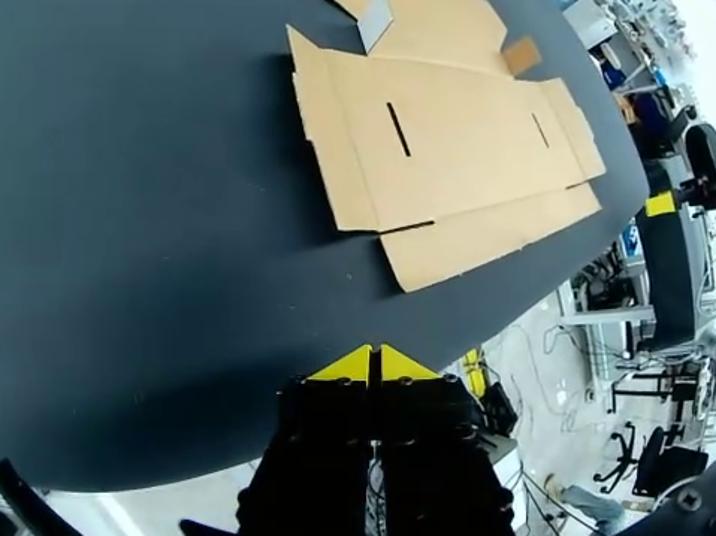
<question>How far is the box at pixel <447, 145> from where the picture was taken?
[A] 4.0 inches
[B] 8.4 inches</question>
<answer>B</answer>
<question>how far away is the surface at <528, 381> from the camera in this shot
[A] 23.3 inches
[B] 49.8 inches
[C] 10.9 inches</question>
<answer>B</answer>
<question>Give me the range from the camera to the surface at <196, 229>.
[A] 1.5 inches
[B] 0.8 inches
[C] 2.9 inches
[D] 5.7 inches</question>
<answer>D</answer>
<question>Depth of the surface at <411, 194> from the viewer?
[A] 2.3 inches
[B] 7.6 inches
[C] 13.8 inches
[D] 4.2 inches</question>
<answer>B</answer>
<question>How much more distant than the surface at <332, 327> is the surface at <467, 347>?
[A] 1.3 inches
[B] 1.8 inches</question>
<answer>A</answer>
<question>the depth at the surface at <369, 332>?
[A] 3.8 inches
[B] 6.9 inches
[C] 12.4 inches</question>
<answer>B</answer>
